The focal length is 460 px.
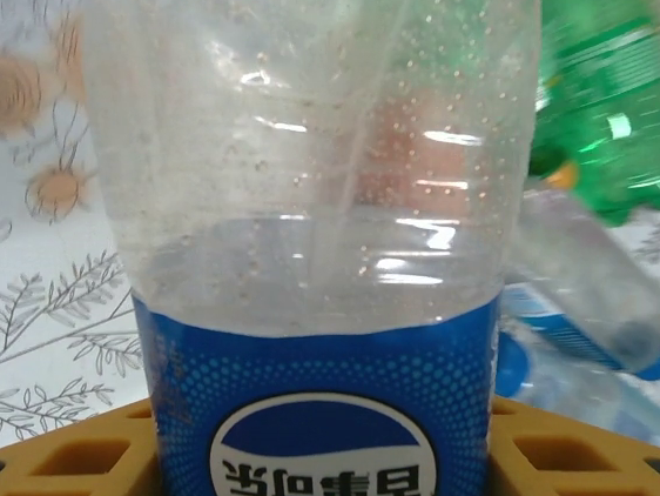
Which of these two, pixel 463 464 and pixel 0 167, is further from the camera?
pixel 0 167

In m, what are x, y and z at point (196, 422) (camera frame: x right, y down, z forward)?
(-0.016, 0.021, 0.056)

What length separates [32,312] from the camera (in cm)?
16.1

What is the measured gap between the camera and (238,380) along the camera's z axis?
0.052m

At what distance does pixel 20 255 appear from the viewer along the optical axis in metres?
0.160

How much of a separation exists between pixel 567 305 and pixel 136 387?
0.195 m

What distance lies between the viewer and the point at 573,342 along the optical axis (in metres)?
0.232

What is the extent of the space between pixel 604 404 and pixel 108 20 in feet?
0.909

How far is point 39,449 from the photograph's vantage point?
0.221 feet

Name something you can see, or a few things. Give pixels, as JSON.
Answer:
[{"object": "clear plastic bottle", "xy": [317, 192]}]

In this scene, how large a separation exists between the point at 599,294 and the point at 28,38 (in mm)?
274

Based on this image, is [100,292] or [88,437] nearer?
[88,437]

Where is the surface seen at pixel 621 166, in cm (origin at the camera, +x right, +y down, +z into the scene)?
(15.2, -4.3, 24.4)

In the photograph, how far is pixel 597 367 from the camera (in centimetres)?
23.3

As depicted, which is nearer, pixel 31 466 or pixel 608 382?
pixel 31 466

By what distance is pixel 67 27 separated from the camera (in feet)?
0.541

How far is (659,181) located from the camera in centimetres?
24.4

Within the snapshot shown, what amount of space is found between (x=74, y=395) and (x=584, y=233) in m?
0.237
